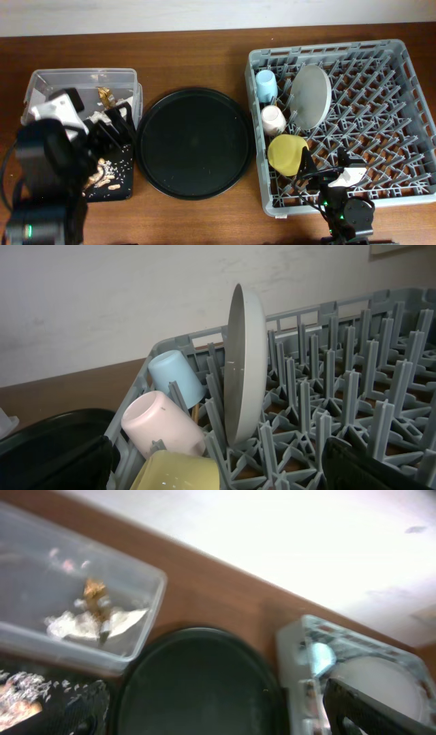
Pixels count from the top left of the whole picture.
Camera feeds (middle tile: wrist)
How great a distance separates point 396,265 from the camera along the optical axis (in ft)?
1.69

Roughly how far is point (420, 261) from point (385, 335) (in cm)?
34.6

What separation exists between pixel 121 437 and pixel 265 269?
0.48m

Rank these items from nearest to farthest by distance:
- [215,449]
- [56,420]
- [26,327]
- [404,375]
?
[215,449]
[404,375]
[56,420]
[26,327]

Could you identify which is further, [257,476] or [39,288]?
[39,288]

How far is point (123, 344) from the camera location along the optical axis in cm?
64.3

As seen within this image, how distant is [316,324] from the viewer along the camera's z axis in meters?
0.43

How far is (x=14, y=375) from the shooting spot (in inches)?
27.83

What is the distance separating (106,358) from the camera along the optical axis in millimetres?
667

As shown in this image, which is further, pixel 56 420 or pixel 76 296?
pixel 76 296

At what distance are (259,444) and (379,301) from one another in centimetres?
35.7

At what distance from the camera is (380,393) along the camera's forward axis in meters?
0.30

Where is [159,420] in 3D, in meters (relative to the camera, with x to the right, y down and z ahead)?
(-0.059, 0.055, 0.229)

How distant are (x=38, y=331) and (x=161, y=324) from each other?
36.3cm

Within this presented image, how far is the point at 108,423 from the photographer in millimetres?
402

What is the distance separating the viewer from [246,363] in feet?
0.56

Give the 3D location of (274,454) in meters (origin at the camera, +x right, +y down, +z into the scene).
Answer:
(0.059, 0.089, 0.222)
